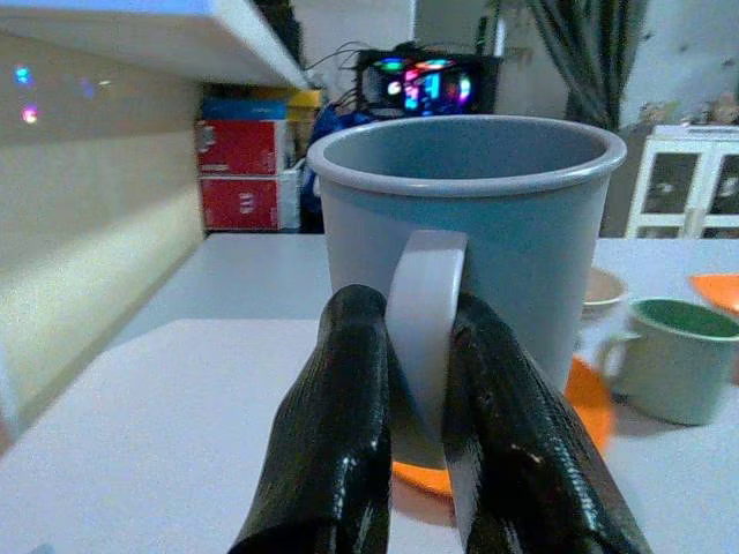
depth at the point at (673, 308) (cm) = 39.7
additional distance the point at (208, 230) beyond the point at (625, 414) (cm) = 48.2
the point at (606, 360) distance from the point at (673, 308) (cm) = 7.1
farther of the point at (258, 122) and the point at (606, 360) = point at (258, 122)
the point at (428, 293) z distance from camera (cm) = 8.1
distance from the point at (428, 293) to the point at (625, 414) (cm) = 37.6
